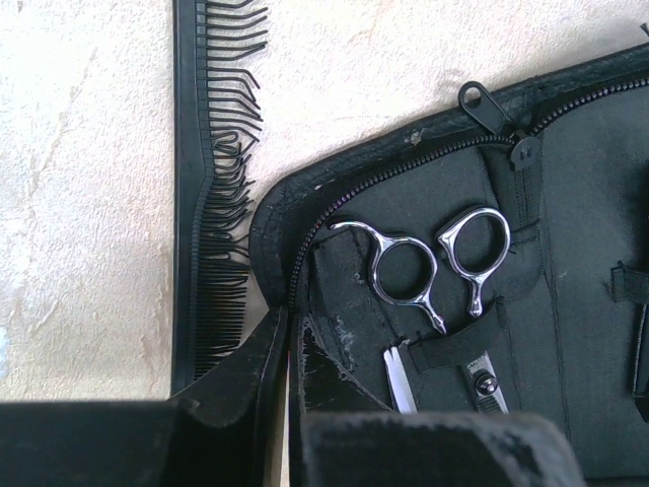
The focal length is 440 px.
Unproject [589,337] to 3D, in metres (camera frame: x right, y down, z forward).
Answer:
(0.114, 0.040, 0.188)

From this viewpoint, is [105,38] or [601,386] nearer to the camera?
[105,38]

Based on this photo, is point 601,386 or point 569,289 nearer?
point 569,289

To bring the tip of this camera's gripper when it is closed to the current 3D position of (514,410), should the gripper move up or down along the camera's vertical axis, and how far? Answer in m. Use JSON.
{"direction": "down", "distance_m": 0.050}

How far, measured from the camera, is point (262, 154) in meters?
0.14

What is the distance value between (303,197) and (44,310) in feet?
0.28

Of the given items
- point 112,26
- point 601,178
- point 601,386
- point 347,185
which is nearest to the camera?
point 112,26

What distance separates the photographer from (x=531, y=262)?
0.564 ft

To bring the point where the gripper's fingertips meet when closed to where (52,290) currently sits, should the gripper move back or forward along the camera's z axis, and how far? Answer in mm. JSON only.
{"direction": "back", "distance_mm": 20}

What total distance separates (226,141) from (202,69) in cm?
2.1

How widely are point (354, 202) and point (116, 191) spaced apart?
7.4cm

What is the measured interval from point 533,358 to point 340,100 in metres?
0.14

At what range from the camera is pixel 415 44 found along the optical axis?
0.456 feet

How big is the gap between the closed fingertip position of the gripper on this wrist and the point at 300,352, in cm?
4.7

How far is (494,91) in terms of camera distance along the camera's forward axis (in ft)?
0.49

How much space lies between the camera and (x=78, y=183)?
12.1 cm

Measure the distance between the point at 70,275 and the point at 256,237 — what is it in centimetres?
5.7

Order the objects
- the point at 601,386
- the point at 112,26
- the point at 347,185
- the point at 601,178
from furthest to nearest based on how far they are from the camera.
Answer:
the point at 601,386 → the point at 601,178 → the point at 347,185 → the point at 112,26

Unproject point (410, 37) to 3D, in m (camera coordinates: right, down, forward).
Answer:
(0.027, -0.065, 0.138)

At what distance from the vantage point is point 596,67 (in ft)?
0.49

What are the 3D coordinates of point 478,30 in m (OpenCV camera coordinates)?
(0.051, -0.070, 0.144)

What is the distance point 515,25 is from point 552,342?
0.417 ft

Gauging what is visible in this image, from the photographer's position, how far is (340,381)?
0.278 ft

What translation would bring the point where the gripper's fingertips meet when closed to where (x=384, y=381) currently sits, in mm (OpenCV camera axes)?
(35, 29, 23)

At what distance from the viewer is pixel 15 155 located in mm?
114

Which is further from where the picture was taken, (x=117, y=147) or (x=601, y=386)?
(x=601, y=386)

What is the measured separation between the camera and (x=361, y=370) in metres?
0.17
